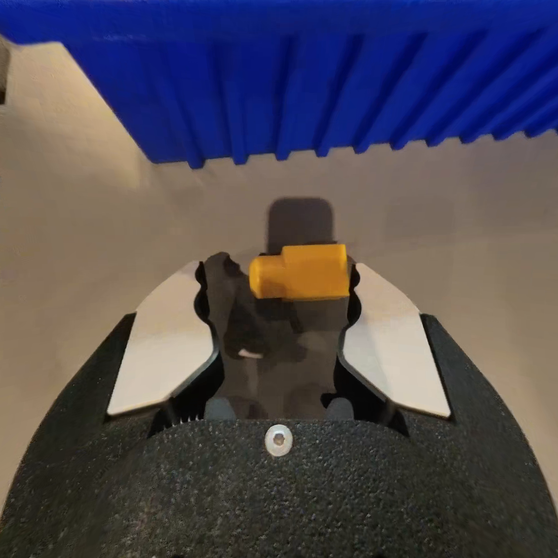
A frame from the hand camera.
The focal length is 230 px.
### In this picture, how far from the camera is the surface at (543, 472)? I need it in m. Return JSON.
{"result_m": 0.159}

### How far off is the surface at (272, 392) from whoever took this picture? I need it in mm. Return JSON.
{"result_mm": 153}

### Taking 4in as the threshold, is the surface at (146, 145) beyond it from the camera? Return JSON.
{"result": true}

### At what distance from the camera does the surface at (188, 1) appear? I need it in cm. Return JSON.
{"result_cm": 7.6}

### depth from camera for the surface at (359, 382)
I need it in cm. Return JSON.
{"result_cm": 6.6}

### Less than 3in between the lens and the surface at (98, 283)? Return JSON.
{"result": false}

